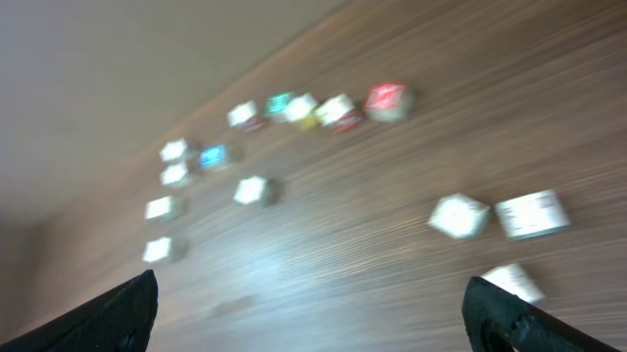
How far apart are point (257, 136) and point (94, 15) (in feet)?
0.899

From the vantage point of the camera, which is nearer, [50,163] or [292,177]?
[292,177]

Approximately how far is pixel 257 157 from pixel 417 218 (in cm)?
26.0

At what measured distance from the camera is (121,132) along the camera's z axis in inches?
25.38

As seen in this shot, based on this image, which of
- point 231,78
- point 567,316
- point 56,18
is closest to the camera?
point 567,316

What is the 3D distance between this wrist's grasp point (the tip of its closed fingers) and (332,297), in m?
0.286

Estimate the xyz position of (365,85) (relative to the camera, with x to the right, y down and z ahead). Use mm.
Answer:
(74, -119, 420)

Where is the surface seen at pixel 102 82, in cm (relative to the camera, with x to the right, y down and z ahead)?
(-35.0, -15.6, 53.0)

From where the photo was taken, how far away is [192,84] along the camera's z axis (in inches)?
22.56

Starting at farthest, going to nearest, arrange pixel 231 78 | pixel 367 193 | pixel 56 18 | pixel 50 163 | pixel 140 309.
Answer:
pixel 50 163
pixel 231 78
pixel 56 18
pixel 367 193
pixel 140 309

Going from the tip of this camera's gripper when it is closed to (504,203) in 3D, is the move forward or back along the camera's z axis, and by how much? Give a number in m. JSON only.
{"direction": "forward", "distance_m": 0.175}

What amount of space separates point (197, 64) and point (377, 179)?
0.371 m

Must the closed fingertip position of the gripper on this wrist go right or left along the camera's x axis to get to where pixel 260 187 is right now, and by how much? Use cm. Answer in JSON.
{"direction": "left", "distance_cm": 6.9}

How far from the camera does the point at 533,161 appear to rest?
293mm

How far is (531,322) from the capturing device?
2.64 inches

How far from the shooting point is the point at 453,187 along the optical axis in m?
0.324

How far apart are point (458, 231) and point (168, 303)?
0.452 m

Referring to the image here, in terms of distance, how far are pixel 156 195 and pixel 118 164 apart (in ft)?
0.655

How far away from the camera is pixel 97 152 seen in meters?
0.684

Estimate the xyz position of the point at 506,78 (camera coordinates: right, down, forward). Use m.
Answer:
(0.203, -0.100, 0.327)

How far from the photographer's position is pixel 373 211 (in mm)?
363

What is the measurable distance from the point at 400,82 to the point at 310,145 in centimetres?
14.2

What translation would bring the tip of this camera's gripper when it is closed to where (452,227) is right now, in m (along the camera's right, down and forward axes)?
(0.129, 0.012, 0.192)

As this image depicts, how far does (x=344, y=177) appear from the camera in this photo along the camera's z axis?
1.305ft

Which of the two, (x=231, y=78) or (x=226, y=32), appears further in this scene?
(x=231, y=78)

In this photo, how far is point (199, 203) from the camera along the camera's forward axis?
1.748 ft

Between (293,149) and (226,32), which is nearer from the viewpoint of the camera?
(293,149)
